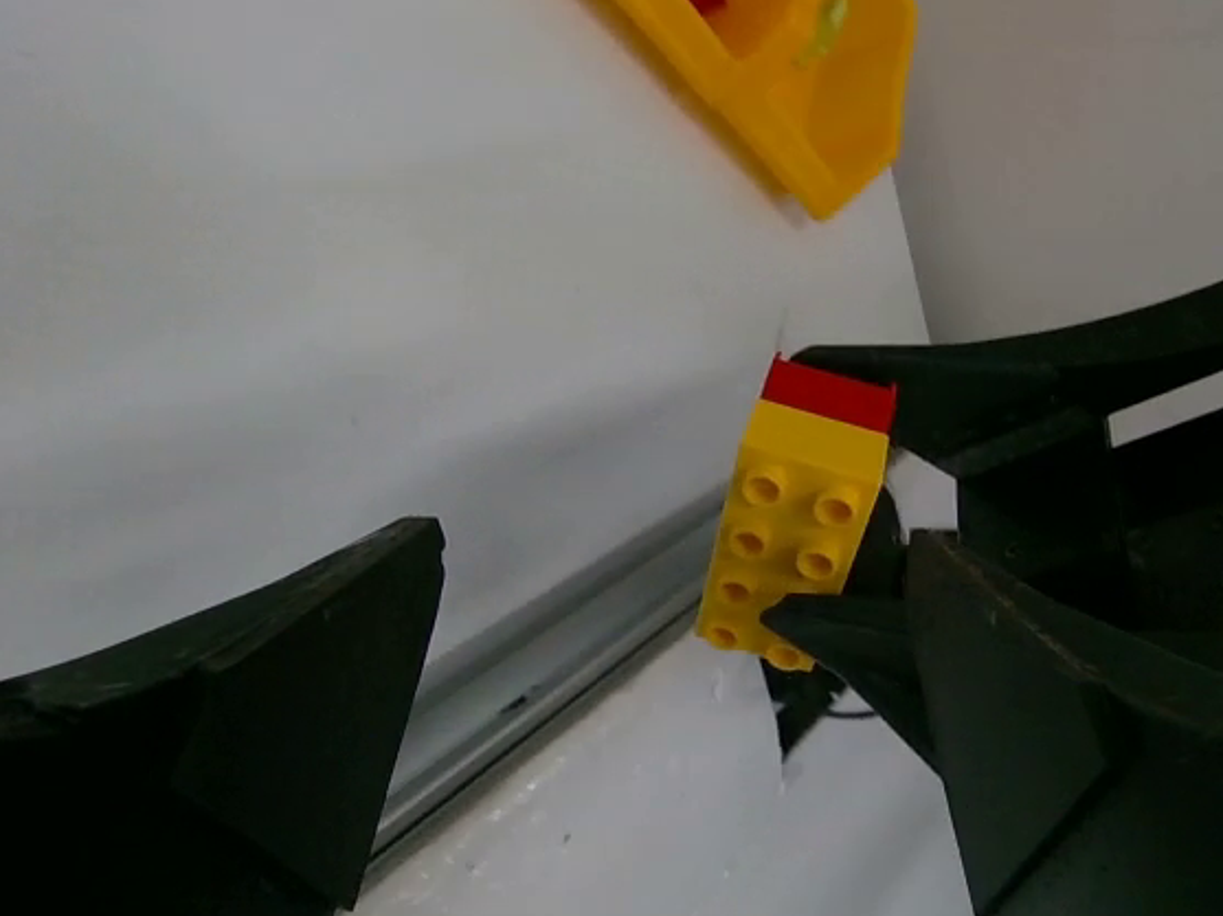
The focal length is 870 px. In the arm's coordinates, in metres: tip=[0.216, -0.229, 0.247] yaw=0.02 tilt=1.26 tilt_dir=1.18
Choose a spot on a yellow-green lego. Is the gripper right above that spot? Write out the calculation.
Yellow-green lego: pixel (806, 482)
Going straight down, the gripper lands at: (160, 568)
Error right in the picture ≈ 0.044 m
Error up in the picture ≈ 0.016 m
Picture right, in the arm's axes = (cos(yaw), sin(yaw)) = (cos(0.02), sin(0.02)) = (1.000, 0.020)
Picture up, in the arm's axes = (-sin(yaw), cos(yaw)) = (-0.020, 1.000)
Move = error right × picture right + error up × picture up = 0.044 × (1.000, 0.020) + 0.016 × (-0.020, 1.000) = (0.044, 0.017) m
Target = tip + move = (0.216, -0.229) + (0.044, 0.017) = (0.260, -0.212) m
Distance to move = √(0.044² + 0.017²) = 0.047 m
Lined up (within 0.02 m)? 0.047 ≥ 0.02, so no
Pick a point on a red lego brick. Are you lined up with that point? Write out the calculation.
Red lego brick: pixel (798, 385)
Going straight down, the gripper lands at: (160, 568)
Error right in the picture ≈ 0.060 m
Error up in the picture ≈ 0.043 m
Picture right, in the arm's axes = (cos(yaw), sin(yaw)) = (cos(0.02), sin(0.02)) = (1.000, 0.020)
Picture up, in the arm's axes = (-sin(yaw), cos(yaw)) = (-0.020, 1.000)
Move = error right × picture right + error up × picture up = 0.060 × (1.000, 0.020) + 0.043 × (-0.020, 1.000) = (0.059, 0.044) m
Target = tip + move = (0.216, -0.229) + (0.059, 0.044) = (0.275, -0.185) m
Distance to move = √(0.059² + 0.044²) = 0.074 m
Lined up (within 0.02 m)? 0.074 ≥ 0.02, so no
